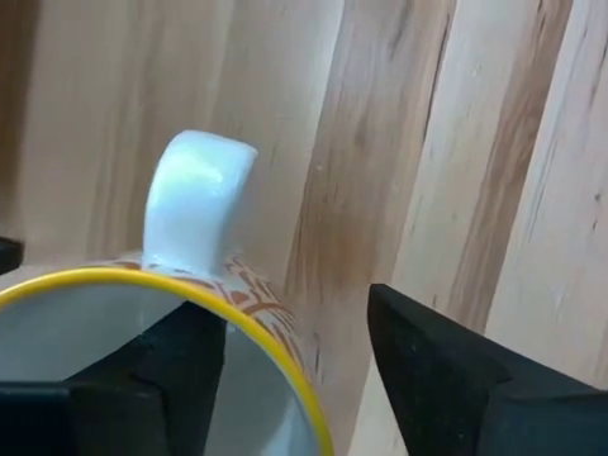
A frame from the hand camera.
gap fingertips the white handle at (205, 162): 5 cm.
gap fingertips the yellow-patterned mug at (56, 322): 6 cm.
